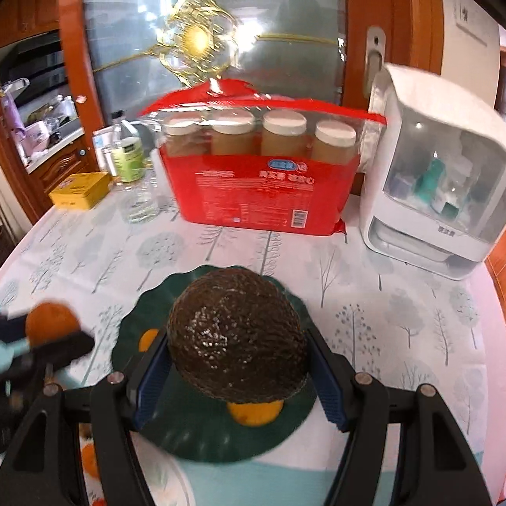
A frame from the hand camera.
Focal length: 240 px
Give your best guess for how wide the dark avocado @ (237, 341) is. Use cm.

5.9 cm

Which one is farther, camera-wise: the dark avocado @ (237, 341) or the yellow fruit @ (252, 415)?

the yellow fruit

need distance the dark avocado @ (237, 341) to the yellow fruit @ (252, 415)
Use cm.

13.8 cm

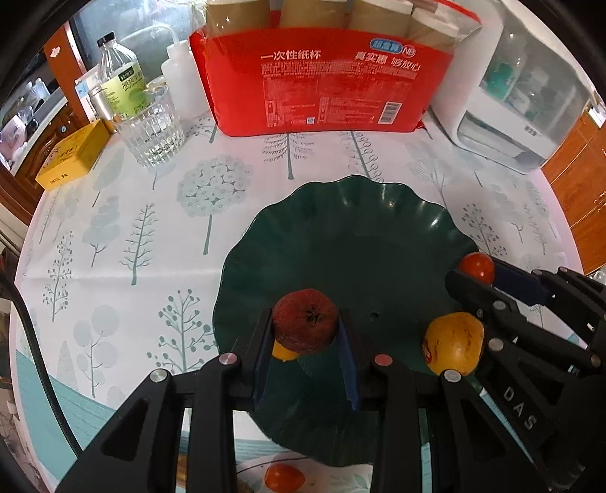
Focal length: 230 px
Give your best guess for how wide the dark red fruit @ (303, 315) is. Use cm.

3.0 cm

Which one is farther, camera-wise: the bottle @ (181, 76) or the dark red fruit @ (303, 315)?

the bottle

need distance the dark red fruit @ (303, 315) to the bottle @ (181, 76)
Use cm.

33.4 cm

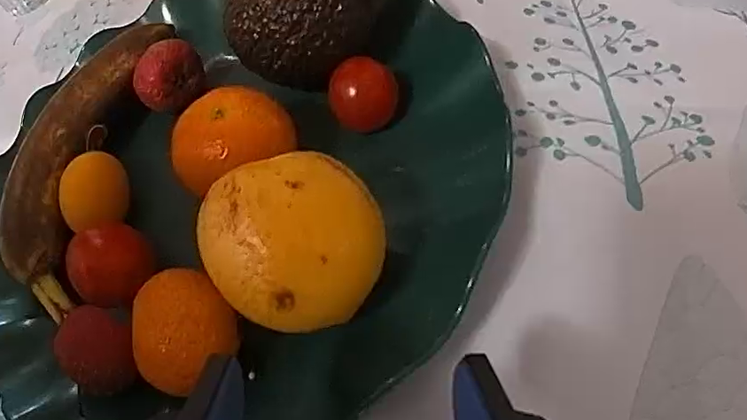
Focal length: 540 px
Give your best guess for how wide the yellow fruit @ (288, 229) is. Use cm.

5.2 cm

Which one is farther, camera-wise: the yellow fruit @ (288, 229) or the brown banana @ (32, 229)?

the brown banana

need distance the avocado @ (302, 5) to the brown banana @ (32, 229)
Use cm.

14.2 cm

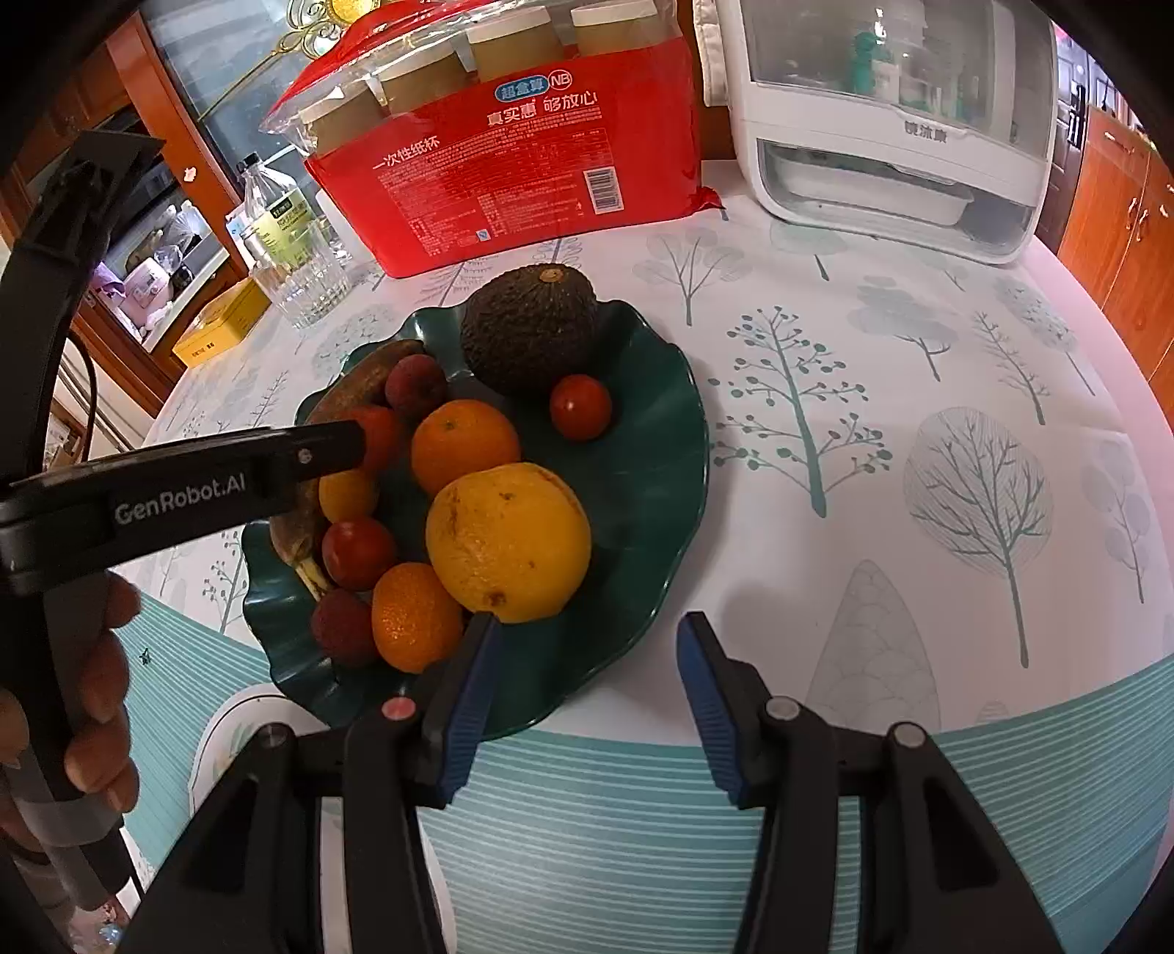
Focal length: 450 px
Which one is farther, camera-wise: the avocado @ (527, 329) or the yellow fruit @ (507, 538)?

the avocado

need distance the yellow fruit @ (507, 538) to the avocado @ (527, 329)
Use cm.

8.9 cm

